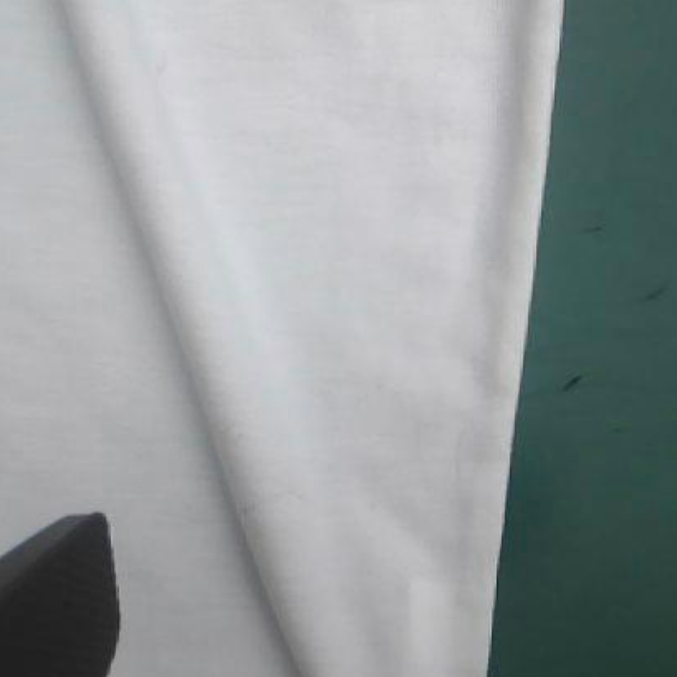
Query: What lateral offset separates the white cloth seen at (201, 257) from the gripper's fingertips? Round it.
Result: I'd say 2 inches to the left.
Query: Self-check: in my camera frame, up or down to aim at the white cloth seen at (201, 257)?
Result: Shift up.
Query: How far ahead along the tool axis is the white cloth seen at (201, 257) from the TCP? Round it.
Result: Around 4 inches to go.
